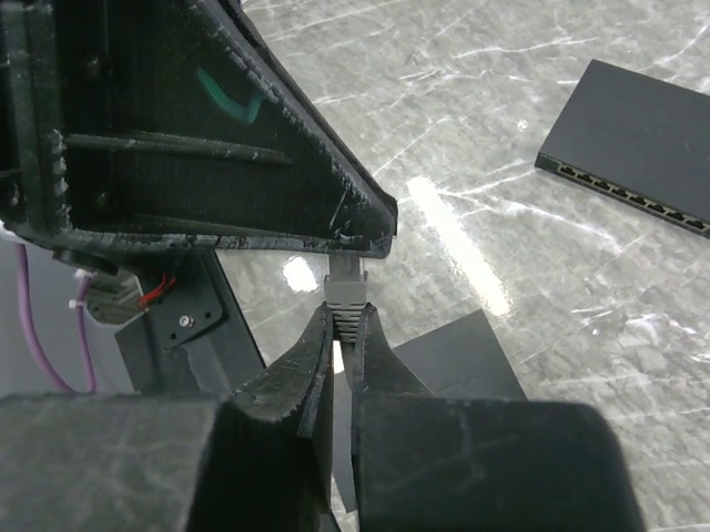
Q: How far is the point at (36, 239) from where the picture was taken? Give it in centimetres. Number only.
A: 9.4
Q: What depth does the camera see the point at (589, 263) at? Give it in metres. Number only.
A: 0.354
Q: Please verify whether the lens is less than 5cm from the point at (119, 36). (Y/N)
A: N
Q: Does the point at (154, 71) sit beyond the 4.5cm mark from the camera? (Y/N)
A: Y
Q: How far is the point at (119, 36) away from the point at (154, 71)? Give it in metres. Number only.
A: 0.009
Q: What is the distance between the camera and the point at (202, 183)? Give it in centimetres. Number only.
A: 10.4
